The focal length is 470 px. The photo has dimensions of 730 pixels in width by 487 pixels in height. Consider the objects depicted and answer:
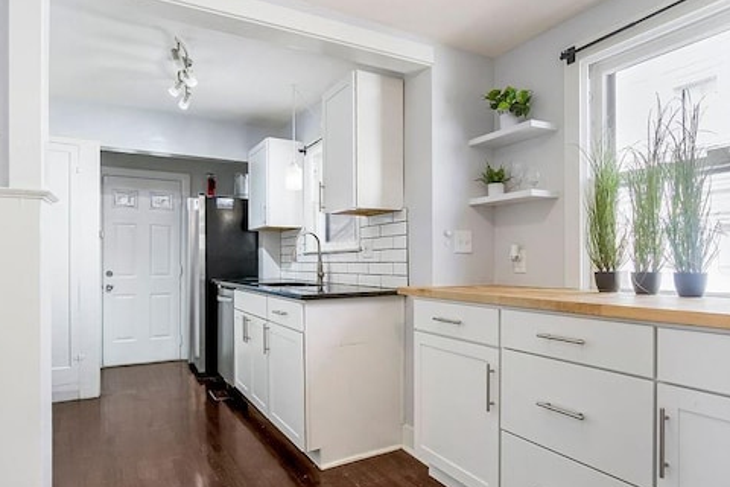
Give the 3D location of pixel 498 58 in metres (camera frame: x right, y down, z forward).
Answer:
(0.82, -1.14, 2.91)

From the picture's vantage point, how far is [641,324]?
52.9 inches

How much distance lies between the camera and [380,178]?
9.43ft

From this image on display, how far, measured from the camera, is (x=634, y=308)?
134cm

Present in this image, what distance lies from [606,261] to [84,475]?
2.73 meters

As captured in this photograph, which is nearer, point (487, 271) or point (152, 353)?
point (487, 271)

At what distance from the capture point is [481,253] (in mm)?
2801

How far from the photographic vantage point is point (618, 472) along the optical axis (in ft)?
4.56

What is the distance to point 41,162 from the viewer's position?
5.82 feet

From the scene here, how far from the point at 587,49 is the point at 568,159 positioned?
21.2 inches

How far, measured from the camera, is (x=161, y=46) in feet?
10.1

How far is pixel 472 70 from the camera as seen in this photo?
9.41 feet

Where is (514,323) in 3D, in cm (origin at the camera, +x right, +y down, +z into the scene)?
(58, 31, 178)

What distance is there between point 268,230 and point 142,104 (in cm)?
153

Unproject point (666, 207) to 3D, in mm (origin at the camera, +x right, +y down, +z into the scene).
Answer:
(1146, -134, 1734)

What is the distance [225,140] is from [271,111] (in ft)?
2.10

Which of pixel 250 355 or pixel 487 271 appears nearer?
pixel 487 271

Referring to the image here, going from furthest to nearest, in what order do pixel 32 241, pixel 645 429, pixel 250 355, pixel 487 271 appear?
pixel 250 355
pixel 487 271
pixel 32 241
pixel 645 429

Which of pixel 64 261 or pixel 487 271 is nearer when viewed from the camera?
pixel 487 271

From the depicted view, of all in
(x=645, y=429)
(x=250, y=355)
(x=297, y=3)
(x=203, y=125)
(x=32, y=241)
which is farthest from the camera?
(x=203, y=125)

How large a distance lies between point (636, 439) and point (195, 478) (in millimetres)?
2023

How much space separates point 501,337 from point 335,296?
3.28ft

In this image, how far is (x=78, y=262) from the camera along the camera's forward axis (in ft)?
12.6
